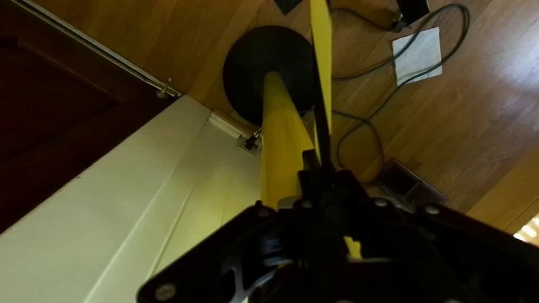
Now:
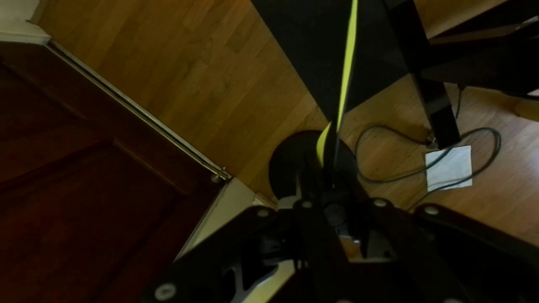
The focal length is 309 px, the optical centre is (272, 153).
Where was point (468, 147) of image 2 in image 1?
[436, 29]
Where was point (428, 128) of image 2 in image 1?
[394, 9]
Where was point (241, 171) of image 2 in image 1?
[191, 87]
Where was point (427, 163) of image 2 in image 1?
[394, 52]
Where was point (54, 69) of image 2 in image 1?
out of view
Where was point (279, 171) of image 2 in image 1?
[235, 80]
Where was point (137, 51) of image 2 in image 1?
out of view
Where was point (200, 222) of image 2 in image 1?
[141, 127]
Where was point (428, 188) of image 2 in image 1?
[398, 82]
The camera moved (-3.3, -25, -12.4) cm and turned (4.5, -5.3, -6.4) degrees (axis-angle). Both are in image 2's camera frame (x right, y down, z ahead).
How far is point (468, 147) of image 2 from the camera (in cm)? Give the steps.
Match in image 1: (436, 29)
Lens distortion: small
Without the rotation = (436, 29) rotated by (-4.5, 5.3, 6.4) degrees = (482, 71)
Shift in y = 71 - 147 = -76 px
Pixels from centre = 71 - 153 = -82 px
Depth = (focal length * move down - pixels from centre * move ahead) / shift = (309 * (-25) - (-82) * (-12.4)) / (-76) = (-7725 - 1016.8) / (-76) = -8741.8 / (-76) = 115.0 cm
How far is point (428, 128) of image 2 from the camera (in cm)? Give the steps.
Match in image 1: (394, 9)
Lens distortion: small
Without the rotation = (394, 9) rotated by (-4.5, 5.3, 6.4) degrees = (438, 48)
Shift in y = 48 - 128 = -80 px
Pixels from centre = 48 - 153 = -105 px
Depth = (focal length * move down - pixels from centre * move ahead) / shift = (309 * (-25) - (-105) * (-12.4)) / (-80) = (-7725 - 1302) / (-80) = -9027 / (-80) = 112.8 cm
